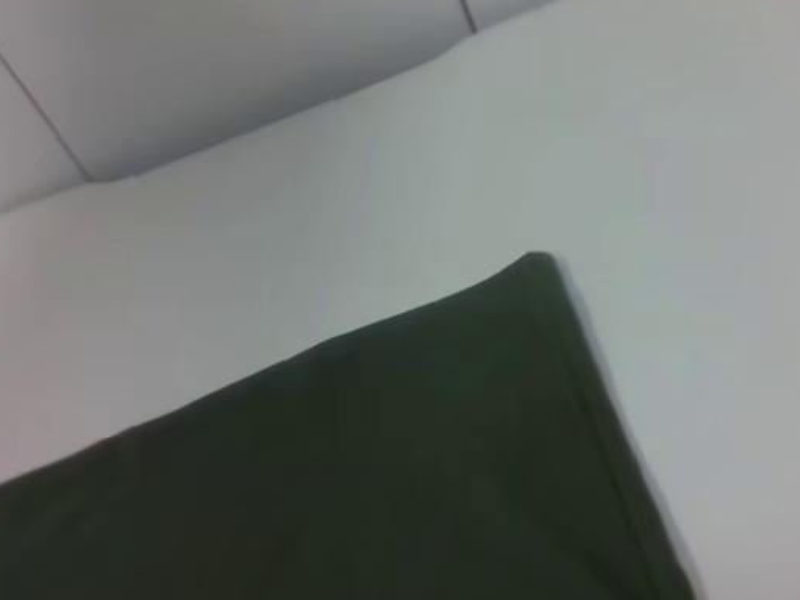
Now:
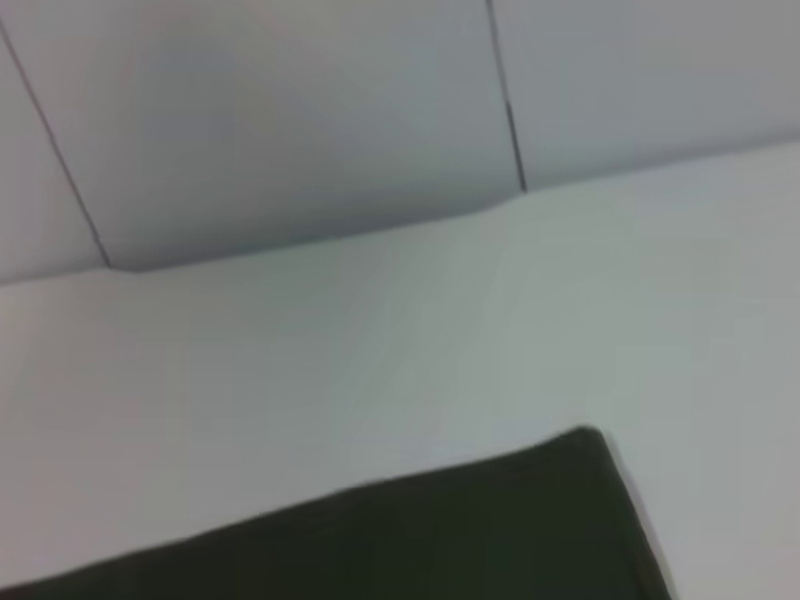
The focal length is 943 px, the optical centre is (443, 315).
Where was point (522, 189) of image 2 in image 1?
[472, 31]
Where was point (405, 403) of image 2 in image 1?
[368, 261]
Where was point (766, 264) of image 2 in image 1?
[710, 66]
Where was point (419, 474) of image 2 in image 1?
[383, 322]
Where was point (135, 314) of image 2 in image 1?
[117, 222]
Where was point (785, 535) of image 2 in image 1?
[717, 318]
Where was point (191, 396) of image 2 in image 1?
[173, 287]
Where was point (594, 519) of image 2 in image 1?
[542, 334]
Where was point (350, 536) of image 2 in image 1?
[323, 387]
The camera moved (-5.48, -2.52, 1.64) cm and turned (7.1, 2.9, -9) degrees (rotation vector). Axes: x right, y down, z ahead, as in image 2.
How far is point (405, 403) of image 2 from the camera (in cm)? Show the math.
In image 1: (368, 261)
Lens distortion: small
Corrected for the turn = (368, 261) rotated by (-7.1, -2.9, 9) degrees = (320, 363)
Parallax in x = 320 - 405 = -85 px
Pixels from centre = 320 - 443 = -123 px
Depth = (focal length × move right - pixels from centre × move ahead) / parallax = (943 × (-5.48) - (-123) × 1.64) / (-85) = (-5167.64 - (-201.72)) / (-85) = -4965.92 / (-85) = 58.4 cm
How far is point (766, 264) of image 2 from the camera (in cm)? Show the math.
In image 1: (710, 66)
Lens distortion: small
Corrected for the turn = (710, 66) rotated by (-7.1, -2.9, 9) degrees = (679, 229)
Parallax in x = 679 - 766 = -87 px
Pixels from centre = 679 - 443 = 236 px
Depth = (focal length × move right - pixels from centre × move ahead) / parallax = (943 × (-5.48) - 236 × 1.64) / (-87) = (-5167.64 - 387.04) / (-87) = -5554.68 / (-87) = 63.8 cm
